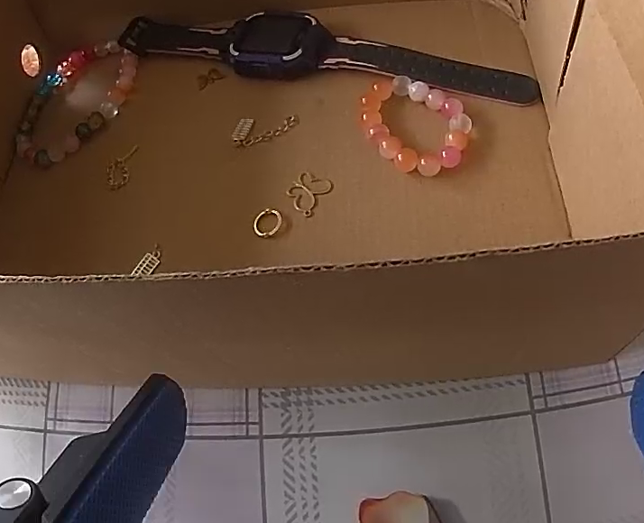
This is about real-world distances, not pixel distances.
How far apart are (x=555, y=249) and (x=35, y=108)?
31.3cm

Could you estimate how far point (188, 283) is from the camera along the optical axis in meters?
0.107

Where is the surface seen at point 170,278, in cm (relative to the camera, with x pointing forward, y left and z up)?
(10.5, 2.9, -0.3)

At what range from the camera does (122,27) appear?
30.7 cm

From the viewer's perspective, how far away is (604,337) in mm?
150

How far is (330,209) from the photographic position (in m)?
0.236

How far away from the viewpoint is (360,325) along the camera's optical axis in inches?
5.16

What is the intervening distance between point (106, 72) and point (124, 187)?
0.092 meters

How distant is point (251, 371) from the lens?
7.00 inches

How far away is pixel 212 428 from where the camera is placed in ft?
0.670

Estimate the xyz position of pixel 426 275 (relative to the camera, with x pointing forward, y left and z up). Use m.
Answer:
(0.103, -0.019, -0.003)

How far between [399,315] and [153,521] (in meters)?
0.140

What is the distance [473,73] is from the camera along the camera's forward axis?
0.253 metres

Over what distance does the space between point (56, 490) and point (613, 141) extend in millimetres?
172

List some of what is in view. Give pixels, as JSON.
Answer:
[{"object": "orange bead bracelet", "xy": [418, 132]}, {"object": "gold ring", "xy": [268, 222]}]

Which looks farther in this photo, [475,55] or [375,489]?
[475,55]

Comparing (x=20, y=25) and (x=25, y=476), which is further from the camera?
(x=20, y=25)

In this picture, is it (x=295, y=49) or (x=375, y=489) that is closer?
(x=375, y=489)
